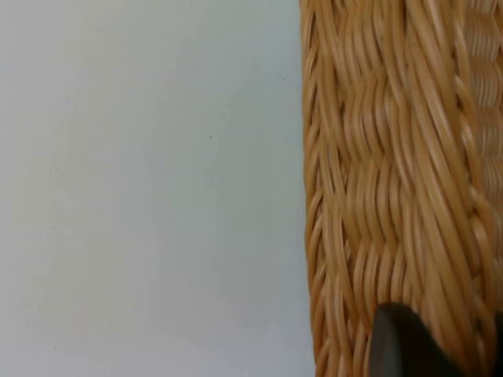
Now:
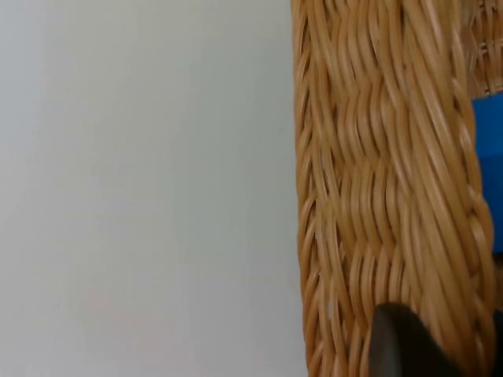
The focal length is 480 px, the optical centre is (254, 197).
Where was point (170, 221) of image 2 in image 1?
[104, 222]
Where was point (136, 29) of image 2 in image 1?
[66, 44]
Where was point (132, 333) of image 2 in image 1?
[69, 327]
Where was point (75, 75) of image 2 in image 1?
[7, 89]
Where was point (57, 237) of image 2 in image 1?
out of view
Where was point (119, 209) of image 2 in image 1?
[53, 212]
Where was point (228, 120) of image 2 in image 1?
[158, 126]
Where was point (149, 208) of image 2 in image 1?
[83, 210]
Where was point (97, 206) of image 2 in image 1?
[31, 210]
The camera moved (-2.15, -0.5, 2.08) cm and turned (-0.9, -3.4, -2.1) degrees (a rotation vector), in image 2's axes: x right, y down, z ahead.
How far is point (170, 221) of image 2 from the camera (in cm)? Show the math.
Same point in image 1: (104, 222)
Lens distortion: small
With the camera's turn undone = (104, 222) rotated by (0.9, 3.4, 2.1) degrees = (134, 209)
Parallax in x = 134 - 170 = -36 px
Pixels from centre = 134 - 254 = -120 px
Depth = (focal length · move right - pixels from centre · move ahead) / parallax = (480 · (-2.15) - (-120) · 2.08) / (-36) = (-1032 - (-249.6)) / (-36) = -782.4 / (-36) = 21.7 cm
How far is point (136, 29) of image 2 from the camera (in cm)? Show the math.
Same point in image 1: (66, 44)
Lens distortion: small
With the camera's turn undone = (66, 44) rotated by (0.9, 3.4, 2.1) degrees = (103, 33)
Parallax in x = 103 - 136 = -33 px
Pixels from centre = 103 - 254 = -151 px
Depth = (focal length · move right - pixels from centre · move ahead) / parallax = (480 · (-2.15) - (-151) · 2.08) / (-33) = (-1032 - (-314.08)) / (-33) = -717.92 / (-33) = 21.8 cm
